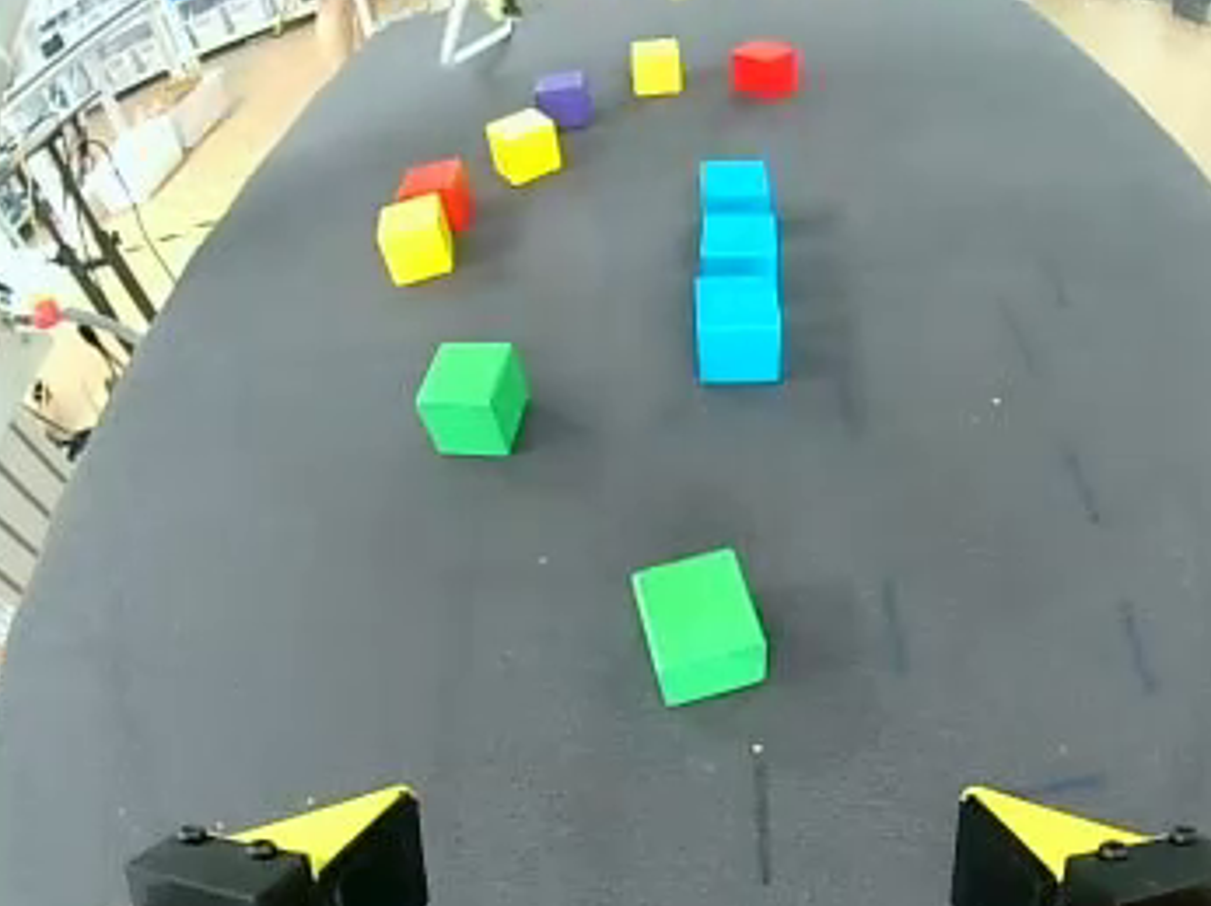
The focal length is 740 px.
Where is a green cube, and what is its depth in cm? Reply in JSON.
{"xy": [698, 610], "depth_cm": 19.7}
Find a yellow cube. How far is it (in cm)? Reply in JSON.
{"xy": [418, 225], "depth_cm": 30.3}
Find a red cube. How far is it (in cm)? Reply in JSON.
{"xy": [768, 68], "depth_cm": 39.5}
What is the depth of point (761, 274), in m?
0.28
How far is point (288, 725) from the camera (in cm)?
21.0
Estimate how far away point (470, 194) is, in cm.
36.6
